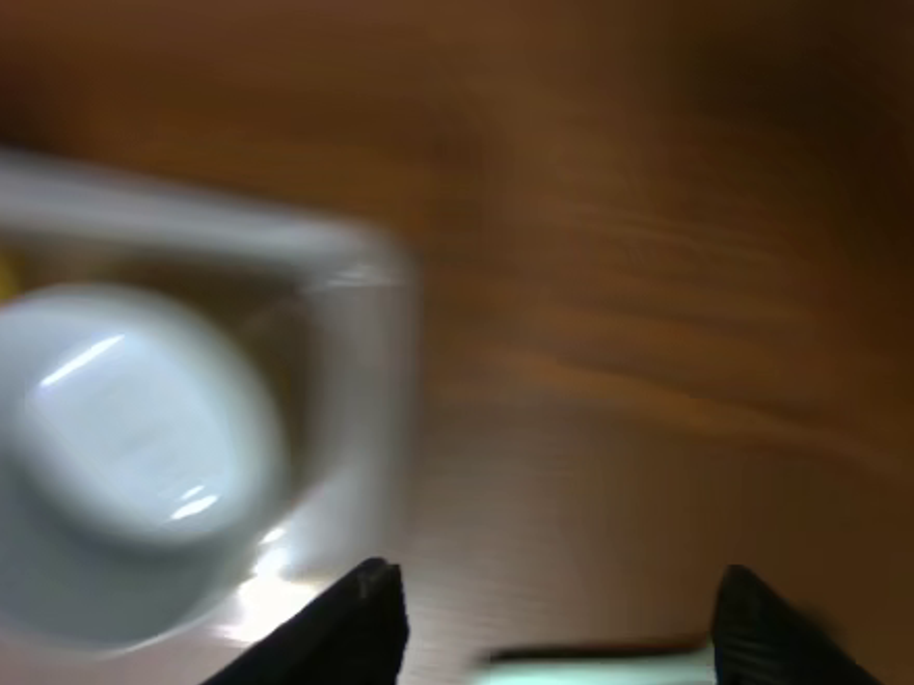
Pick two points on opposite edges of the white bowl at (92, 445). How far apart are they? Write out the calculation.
Actual size: about 12.9 cm
Edge pixels: (10, 305), (172, 630)
Size in the image = sqrt((172 - 10)^2 + (630 - 305)^2) = 363 px
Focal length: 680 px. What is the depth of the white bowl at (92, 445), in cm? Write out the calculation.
Distance = focal length * actual size / size in the image = 680 * 12.9 / 363 = 24.2 cm
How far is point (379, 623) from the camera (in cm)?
8.5
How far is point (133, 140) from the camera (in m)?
0.266
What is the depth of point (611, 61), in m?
0.276
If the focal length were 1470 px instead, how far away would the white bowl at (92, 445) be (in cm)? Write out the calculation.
Distance = focal length * actual size / size in the image = 1470 * 12.9 / 363 = 52.2 cm
